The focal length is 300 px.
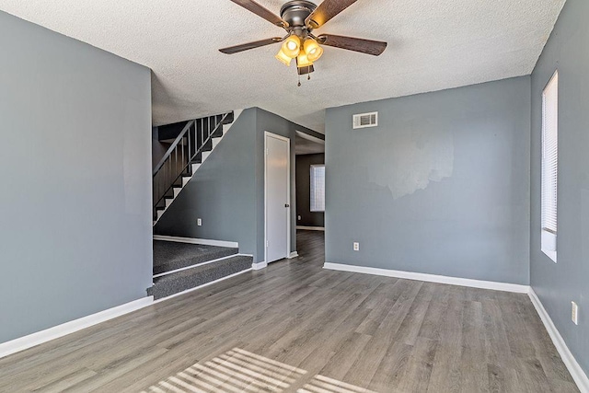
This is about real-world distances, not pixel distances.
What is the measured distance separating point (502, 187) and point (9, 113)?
4757mm

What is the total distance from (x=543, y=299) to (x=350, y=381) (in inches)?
86.1

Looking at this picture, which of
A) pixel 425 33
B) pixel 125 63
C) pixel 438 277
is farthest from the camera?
pixel 438 277

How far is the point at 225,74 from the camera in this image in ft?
11.0

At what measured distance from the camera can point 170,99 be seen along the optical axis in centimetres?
429

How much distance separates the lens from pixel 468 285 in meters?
3.75

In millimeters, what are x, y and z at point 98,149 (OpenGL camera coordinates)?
(-1775, 426, -2758)

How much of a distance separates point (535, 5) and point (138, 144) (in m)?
3.51

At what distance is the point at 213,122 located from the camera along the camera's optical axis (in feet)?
18.4

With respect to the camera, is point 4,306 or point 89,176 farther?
point 89,176

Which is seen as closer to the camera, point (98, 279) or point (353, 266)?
point (98, 279)

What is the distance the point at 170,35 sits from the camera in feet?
8.28

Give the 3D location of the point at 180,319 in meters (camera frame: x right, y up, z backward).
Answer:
(-1.04, -1.13, -2.79)

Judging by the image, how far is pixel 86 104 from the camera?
106 inches

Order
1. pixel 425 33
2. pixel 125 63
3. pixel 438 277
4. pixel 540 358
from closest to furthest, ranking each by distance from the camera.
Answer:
pixel 540 358 → pixel 425 33 → pixel 125 63 → pixel 438 277

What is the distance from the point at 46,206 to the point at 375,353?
109 inches

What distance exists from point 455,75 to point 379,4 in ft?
5.94

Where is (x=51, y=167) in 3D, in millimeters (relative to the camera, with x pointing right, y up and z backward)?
(-1946, 236, -2438)

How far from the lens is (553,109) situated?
103 inches

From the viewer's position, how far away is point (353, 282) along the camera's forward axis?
3.99m

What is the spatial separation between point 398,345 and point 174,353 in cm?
166

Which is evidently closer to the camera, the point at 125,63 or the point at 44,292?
the point at 44,292

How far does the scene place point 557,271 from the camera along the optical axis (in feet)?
7.70
